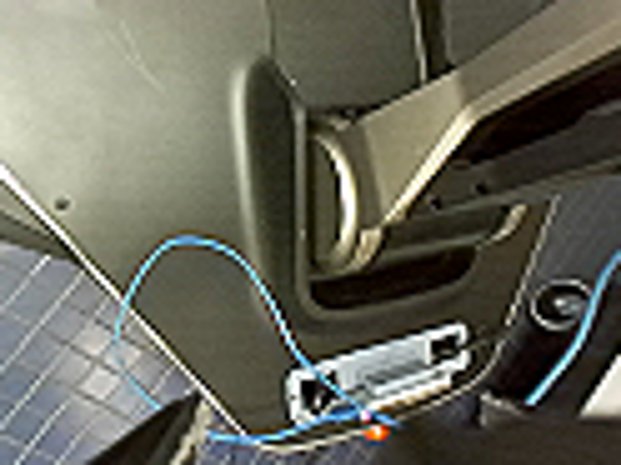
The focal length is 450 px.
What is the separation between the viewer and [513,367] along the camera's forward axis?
1.072 metres

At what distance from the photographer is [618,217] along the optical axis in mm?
1127

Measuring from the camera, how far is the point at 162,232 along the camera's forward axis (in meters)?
0.343

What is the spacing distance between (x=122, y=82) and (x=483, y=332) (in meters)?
0.449

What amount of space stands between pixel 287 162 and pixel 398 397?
0.247m

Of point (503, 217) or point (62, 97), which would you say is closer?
point (62, 97)

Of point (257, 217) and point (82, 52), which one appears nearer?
point (82, 52)

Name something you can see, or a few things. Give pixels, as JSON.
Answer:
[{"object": "blue cable", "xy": [187, 242]}]

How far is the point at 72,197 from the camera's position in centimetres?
30.7

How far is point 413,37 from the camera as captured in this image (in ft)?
1.606

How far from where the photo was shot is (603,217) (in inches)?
43.31

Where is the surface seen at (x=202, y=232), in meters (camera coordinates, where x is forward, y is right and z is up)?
(0.358, -0.088, 0.000)

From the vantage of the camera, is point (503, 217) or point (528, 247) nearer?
point (503, 217)

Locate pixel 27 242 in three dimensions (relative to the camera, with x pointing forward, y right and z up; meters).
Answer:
(0.374, -0.251, -0.009)

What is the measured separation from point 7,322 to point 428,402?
1.764 feet

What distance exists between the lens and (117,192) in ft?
1.060

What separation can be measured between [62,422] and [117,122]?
1.716ft

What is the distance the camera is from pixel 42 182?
29.6cm
